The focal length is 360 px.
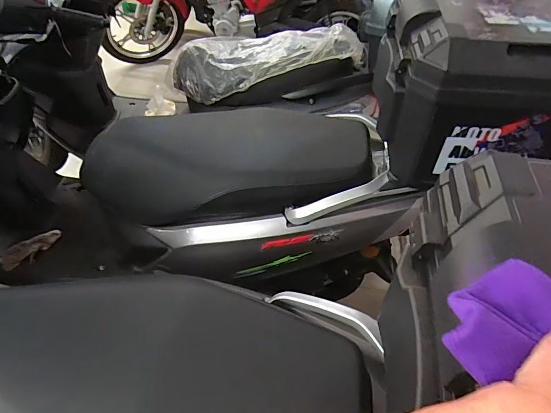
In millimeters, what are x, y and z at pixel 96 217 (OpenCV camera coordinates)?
(-604, 38, 1226)

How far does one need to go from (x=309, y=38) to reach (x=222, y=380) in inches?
46.76

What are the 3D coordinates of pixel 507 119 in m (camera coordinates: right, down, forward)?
(0.382, -0.144, 0.600)

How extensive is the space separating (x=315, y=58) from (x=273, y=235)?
26.40 inches

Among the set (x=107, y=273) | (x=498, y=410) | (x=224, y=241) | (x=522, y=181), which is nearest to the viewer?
(x=498, y=410)

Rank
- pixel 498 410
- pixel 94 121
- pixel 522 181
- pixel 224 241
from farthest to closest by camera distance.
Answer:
pixel 94 121, pixel 224 241, pixel 522 181, pixel 498 410

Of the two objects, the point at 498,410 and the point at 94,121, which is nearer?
the point at 498,410

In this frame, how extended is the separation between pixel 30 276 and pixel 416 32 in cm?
130.8

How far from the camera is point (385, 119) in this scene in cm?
73.1

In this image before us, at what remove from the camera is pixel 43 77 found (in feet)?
4.447

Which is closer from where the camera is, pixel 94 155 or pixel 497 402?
pixel 497 402

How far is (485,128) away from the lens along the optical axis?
2.028 ft

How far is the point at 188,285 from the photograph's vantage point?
0.600 m

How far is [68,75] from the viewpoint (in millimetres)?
1411

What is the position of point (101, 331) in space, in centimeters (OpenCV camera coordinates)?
(-26.8, 19.3, 56.1)

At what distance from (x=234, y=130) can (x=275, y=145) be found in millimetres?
103

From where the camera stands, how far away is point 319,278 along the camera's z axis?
1.115 meters

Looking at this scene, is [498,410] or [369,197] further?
[369,197]

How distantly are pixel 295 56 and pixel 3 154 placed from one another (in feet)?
3.152

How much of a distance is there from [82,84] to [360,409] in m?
1.533

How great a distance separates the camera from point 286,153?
0.865m

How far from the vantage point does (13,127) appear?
1.173m

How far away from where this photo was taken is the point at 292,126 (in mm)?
906
